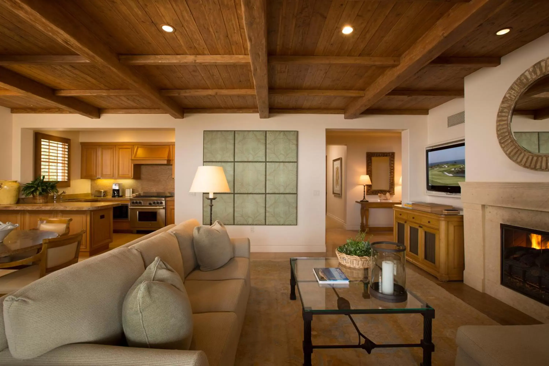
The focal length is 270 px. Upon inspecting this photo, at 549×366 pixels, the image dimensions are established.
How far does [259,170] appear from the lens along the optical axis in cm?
482

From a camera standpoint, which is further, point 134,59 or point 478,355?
point 134,59

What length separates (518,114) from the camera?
2.50m

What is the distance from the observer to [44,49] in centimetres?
263

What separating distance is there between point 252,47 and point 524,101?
2.52m

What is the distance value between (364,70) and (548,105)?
5.45 ft

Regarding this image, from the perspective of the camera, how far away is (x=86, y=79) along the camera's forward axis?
3420 mm

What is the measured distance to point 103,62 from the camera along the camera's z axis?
254 cm

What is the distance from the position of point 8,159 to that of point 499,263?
7483mm

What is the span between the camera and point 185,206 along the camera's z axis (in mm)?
4805

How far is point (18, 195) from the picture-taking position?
4672 millimetres

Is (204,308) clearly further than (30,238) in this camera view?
No

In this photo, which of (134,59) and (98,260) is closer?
(98,260)

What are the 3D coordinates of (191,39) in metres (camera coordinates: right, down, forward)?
(-0.77, -1.32, 2.46)

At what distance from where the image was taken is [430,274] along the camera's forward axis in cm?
358

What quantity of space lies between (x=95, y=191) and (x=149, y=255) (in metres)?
6.30

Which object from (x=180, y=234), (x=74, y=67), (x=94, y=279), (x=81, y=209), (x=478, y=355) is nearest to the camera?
(x=94, y=279)

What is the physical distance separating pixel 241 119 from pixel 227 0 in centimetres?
290

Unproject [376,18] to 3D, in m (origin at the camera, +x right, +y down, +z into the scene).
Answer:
(0.82, -1.32, 2.13)

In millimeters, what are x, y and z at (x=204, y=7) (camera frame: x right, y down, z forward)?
(-529, -1329, 2014)

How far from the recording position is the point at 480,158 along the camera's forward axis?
2963 millimetres

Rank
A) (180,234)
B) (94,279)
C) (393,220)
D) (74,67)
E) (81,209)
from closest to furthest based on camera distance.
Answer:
(94,279) → (180,234) → (74,67) → (81,209) → (393,220)

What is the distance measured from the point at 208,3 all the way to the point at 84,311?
2069 millimetres
